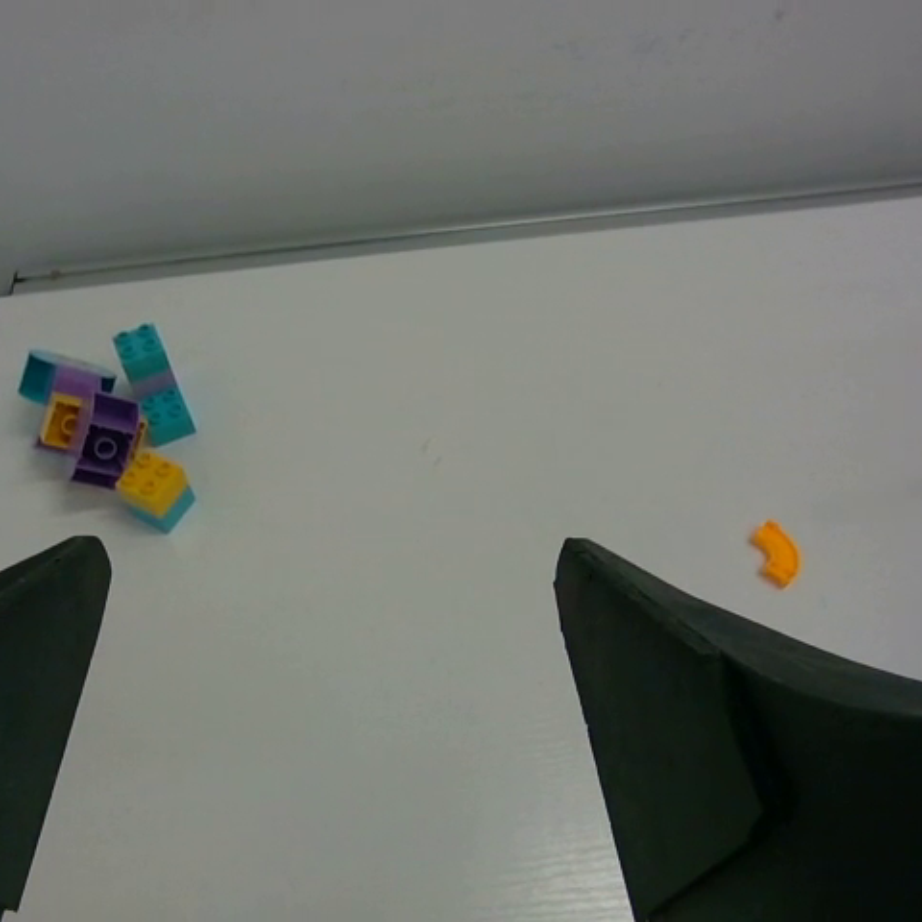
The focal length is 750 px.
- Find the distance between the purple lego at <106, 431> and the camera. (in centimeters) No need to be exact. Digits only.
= 48
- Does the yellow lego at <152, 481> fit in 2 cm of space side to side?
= No.
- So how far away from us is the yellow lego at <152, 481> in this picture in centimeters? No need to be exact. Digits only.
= 47
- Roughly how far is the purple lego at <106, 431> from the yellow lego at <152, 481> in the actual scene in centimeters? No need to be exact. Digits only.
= 5
